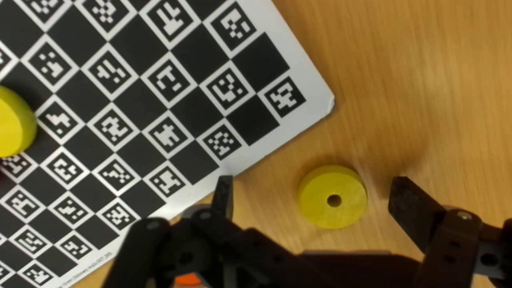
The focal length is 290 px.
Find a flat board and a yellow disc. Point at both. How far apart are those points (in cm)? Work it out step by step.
Flat board: pixel (140, 108), depth ≈ 14.6 cm
Yellow disc: pixel (331, 212), depth ≈ 15.9 cm
Offset in the image plane ≈ 11.3 cm
Depth offset = 15.9 − 14.6 = 1.3 cm
Distance = √(offset in the image plane² + depth offset²) = √(11.3² + 1.3²) = 11.4 cm
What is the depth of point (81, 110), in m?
0.147
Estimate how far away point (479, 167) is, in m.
0.156
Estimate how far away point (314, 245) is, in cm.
18.0
